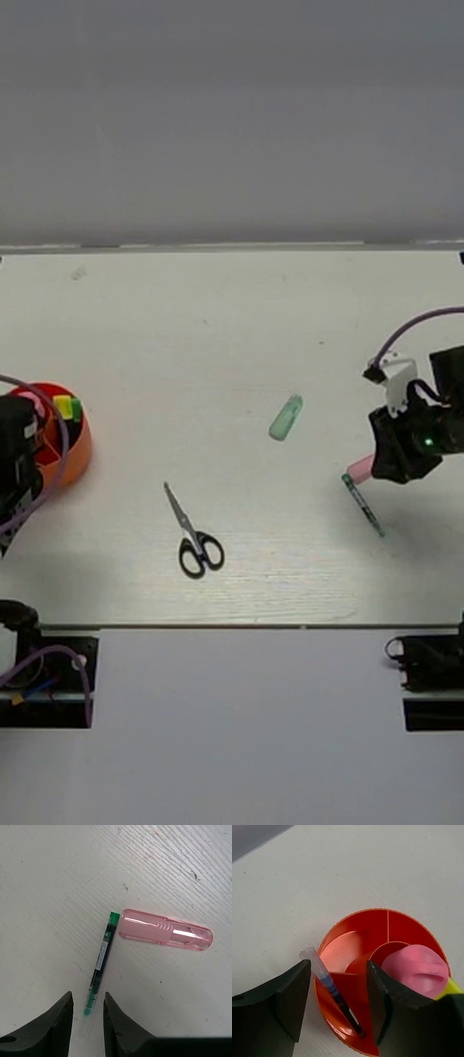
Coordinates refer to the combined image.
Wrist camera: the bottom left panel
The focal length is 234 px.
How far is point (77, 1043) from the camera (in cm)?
27.5
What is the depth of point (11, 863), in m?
0.237
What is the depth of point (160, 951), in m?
0.228
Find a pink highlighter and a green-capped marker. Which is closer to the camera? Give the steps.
Pink highlighter: at (166, 936), depth ≈ 21.1 cm
Green-capped marker: at (100, 959), depth ≈ 23.5 cm
Compare the depths: 21.1 < 23.5
Closer: pink highlighter
